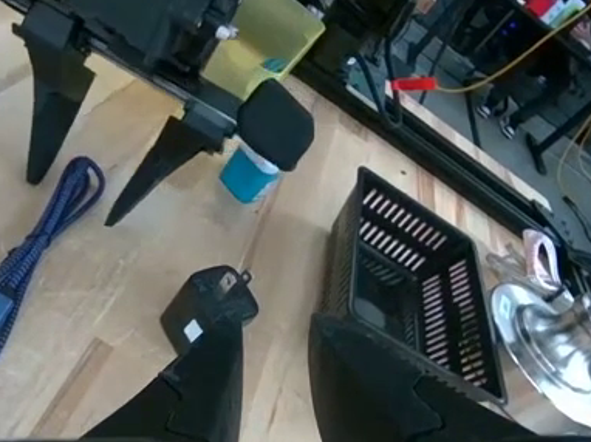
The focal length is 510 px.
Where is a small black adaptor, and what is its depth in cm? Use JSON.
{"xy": [214, 303], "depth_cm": 23.9}
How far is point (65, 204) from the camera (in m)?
0.268
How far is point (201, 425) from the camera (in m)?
0.062
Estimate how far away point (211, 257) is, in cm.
31.3
